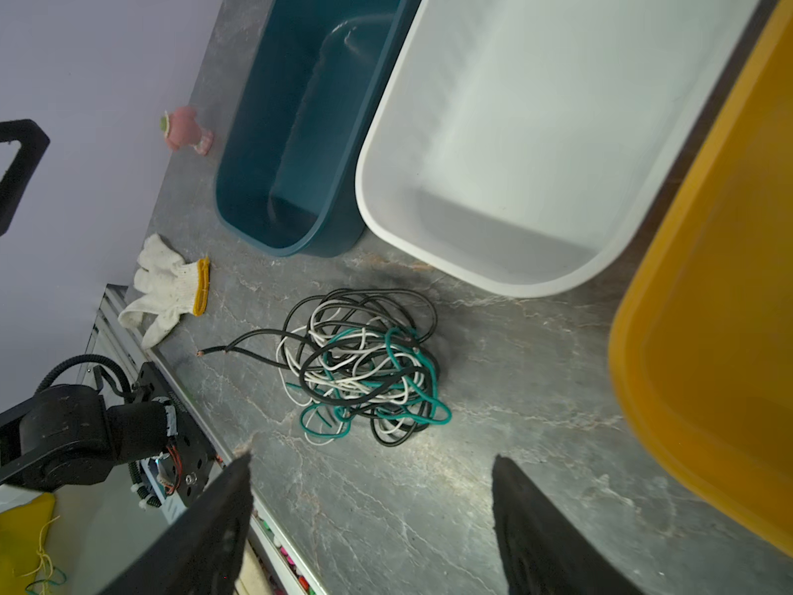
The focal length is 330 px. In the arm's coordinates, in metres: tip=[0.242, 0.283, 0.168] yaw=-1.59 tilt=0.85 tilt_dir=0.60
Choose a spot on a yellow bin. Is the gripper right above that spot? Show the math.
Yellow bin: pixel (727, 335)
Going straight down, the gripper lands at: (496, 406)
Error right in the picture ≈ 0.114 m
Error up in the picture ≈ 0.039 m
Picture right, in the arm's axes = (cos(yaw), sin(yaw)) = (cos(-1.59), sin(-1.59)) = (-0.019, -1.000)
Picture up, in the arm's axes = (-sin(yaw), cos(yaw)) = (1.000, -0.019)
Move = error right × picture right + error up × picture up = 0.114 × (-0.019, -1.000) + 0.039 × (1.000, -0.019) = (0.037, -0.115) m
Goal = tip + move = (0.242, 0.283) + (0.037, -0.115) = (0.279, 0.168) m
Length of the move = √(0.037² + (-0.115)²) = 0.121 m
Lined up (within 0.02 m)? 0.121 ≥ 0.02, so no
